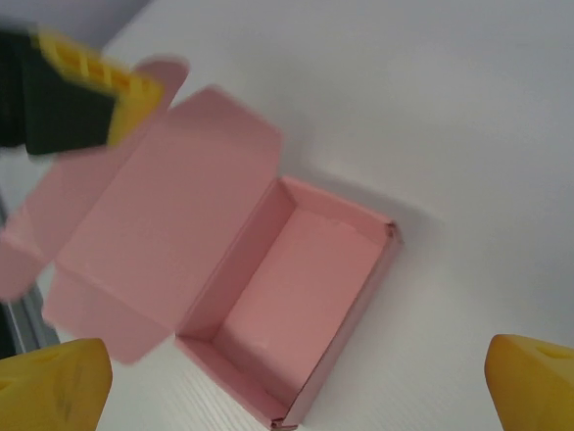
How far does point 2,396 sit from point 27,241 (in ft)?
0.796

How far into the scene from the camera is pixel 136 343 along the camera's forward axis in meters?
0.277

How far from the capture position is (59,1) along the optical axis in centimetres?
59.2

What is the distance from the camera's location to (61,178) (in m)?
0.274

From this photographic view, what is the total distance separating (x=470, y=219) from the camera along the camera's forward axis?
0.275 meters

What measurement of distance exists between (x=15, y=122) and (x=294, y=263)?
0.703 feet

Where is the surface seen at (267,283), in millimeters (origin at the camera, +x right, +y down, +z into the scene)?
(-16, 57, 322)

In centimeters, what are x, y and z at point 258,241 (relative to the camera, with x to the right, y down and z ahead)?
(-2.3, 2.1, 31.1)

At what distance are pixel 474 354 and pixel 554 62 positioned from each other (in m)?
0.241

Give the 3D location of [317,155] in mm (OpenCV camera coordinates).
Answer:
(29, -56, 358)

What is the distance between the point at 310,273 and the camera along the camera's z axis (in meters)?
0.309

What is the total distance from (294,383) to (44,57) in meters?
0.246

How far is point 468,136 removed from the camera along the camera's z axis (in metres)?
0.303

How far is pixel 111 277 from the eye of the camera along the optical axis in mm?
278

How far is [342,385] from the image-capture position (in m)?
0.264

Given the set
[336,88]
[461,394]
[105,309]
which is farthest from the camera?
[336,88]

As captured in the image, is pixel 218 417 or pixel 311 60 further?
pixel 311 60

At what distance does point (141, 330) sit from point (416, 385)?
193 millimetres

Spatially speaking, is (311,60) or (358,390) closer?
(358,390)

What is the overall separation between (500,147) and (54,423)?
0.313 m

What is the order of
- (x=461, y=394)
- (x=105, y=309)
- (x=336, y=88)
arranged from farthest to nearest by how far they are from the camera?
(x=336, y=88), (x=105, y=309), (x=461, y=394)

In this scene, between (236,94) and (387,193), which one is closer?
(387,193)

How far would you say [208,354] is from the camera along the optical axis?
0.957 feet
